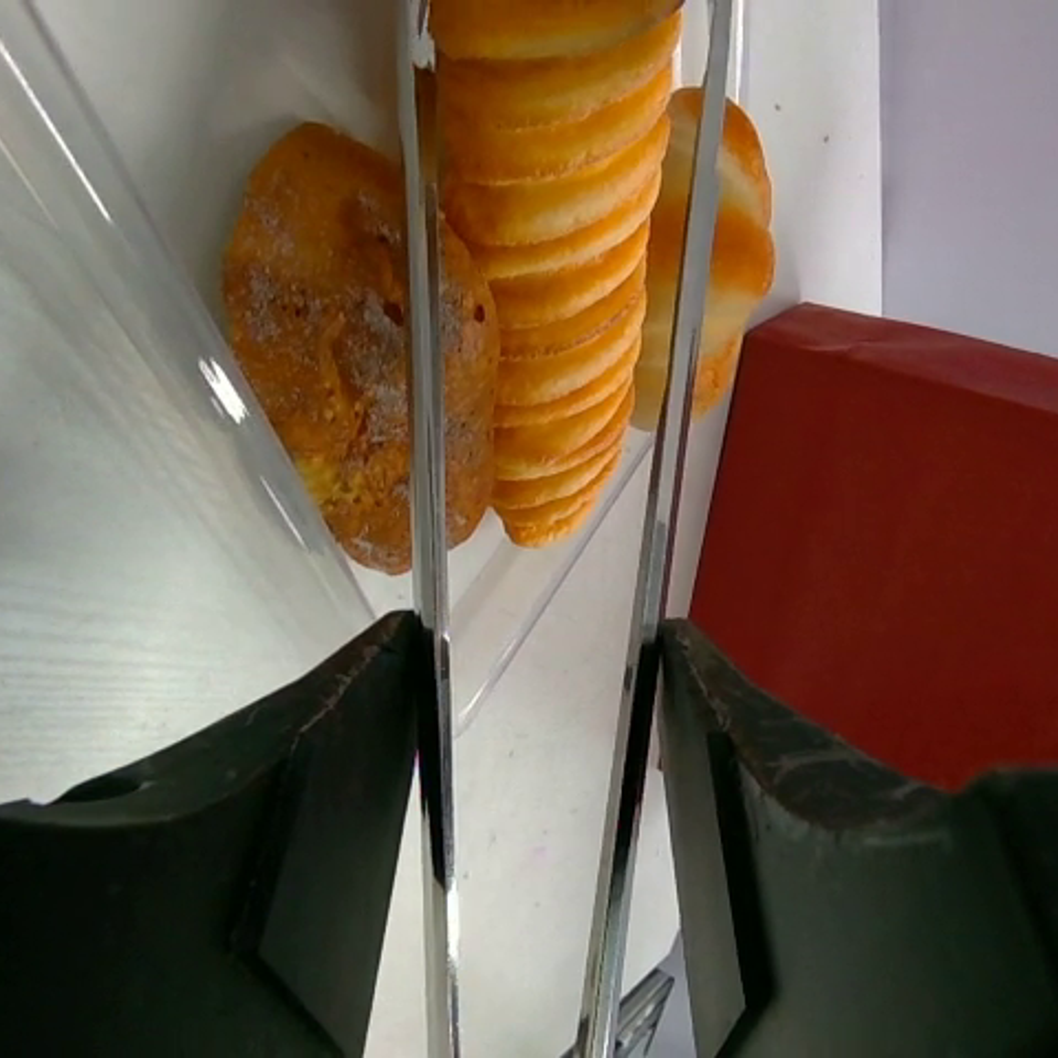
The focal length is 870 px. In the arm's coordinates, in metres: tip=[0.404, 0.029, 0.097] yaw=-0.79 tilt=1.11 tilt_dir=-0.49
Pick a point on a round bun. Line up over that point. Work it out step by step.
Round bun: pixel (730, 221)
Where the gripper would land: (207, 513)
Offset right in the picture ~ 0.148 m
Offset up in the picture ~ 0.031 m
Picture right, in the arm's axes = (cos(yaw), sin(yaw)) = (cos(-0.79), sin(-0.79)) = (0.704, -0.710)
Picture up, in the arm's axes = (-sin(yaw), cos(yaw)) = (0.710, 0.704)
Move = offset right * picture right + offset up * picture up = 0.148 * (0.704, -0.710) + 0.031 * (0.710, 0.704) = (0.126, -0.083) m
Goal = tip + move = (0.404, 0.029) + (0.126, -0.083) = (0.530, -0.054) m
Length of the move = sqrt(0.126**2 + (-0.083)**2) = 0.151 m
Lined up before moving (within 0.02 m)? 0.151 >= 0.02, so no
